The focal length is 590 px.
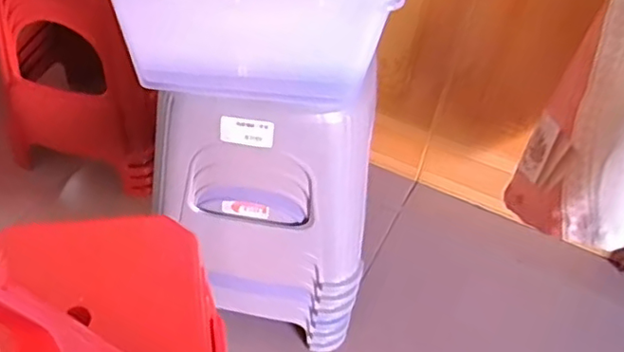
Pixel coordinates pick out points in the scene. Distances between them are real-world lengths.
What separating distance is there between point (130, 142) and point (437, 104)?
1.847 feet

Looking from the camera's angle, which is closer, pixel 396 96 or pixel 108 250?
pixel 108 250

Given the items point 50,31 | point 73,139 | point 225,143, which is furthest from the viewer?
point 50,31

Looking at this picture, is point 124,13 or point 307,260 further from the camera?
point 307,260

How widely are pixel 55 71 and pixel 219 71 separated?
906 millimetres

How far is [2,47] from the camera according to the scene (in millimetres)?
951

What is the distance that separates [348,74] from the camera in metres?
0.630

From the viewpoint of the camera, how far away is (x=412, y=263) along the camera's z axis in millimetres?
1105

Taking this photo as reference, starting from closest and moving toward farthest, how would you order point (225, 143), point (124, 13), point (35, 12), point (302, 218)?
point (124, 13)
point (225, 143)
point (302, 218)
point (35, 12)

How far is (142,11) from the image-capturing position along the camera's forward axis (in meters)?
0.570

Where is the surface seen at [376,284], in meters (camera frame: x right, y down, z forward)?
(0.101, 0.181, 1.084)

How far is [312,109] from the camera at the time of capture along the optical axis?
66.5cm

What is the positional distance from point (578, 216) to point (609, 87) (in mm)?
168

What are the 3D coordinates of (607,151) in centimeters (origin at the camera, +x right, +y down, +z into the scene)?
(32.4, -3.3, 76.3)

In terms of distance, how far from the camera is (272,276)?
85.0cm

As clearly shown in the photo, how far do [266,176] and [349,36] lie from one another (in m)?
0.222

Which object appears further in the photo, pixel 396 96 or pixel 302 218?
pixel 396 96

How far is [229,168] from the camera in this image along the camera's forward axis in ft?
2.394

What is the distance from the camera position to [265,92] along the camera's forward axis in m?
0.646

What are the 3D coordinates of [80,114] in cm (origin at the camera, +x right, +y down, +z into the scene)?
(-42.6, -11.0, 102.2)

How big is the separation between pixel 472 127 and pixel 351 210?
38.4 cm

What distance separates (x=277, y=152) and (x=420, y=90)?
50.2 centimetres

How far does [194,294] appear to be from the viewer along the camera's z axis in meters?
0.594
